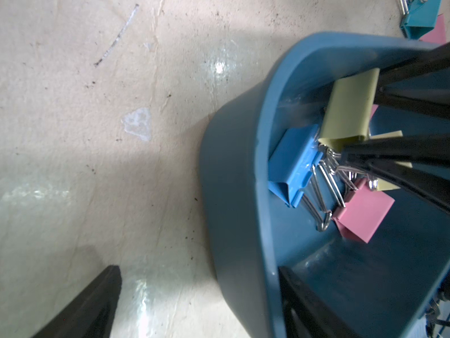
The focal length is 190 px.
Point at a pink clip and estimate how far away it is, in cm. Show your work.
Position in the image: (365, 214)
Edges: (344, 236), (376, 191)
Size in the image = sqrt((376 - 344)**2 + (236 - 191)**2) = 55 px
Physical size ~ 4.8 cm
Distance from the camera = focal length * physical size / size in the image = 190 * 4.8 / 55 = 16.6 cm
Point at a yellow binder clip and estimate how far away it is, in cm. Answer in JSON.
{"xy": [349, 109], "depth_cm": 11.8}
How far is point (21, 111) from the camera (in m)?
0.08
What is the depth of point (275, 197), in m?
0.15
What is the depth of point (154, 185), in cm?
10.8
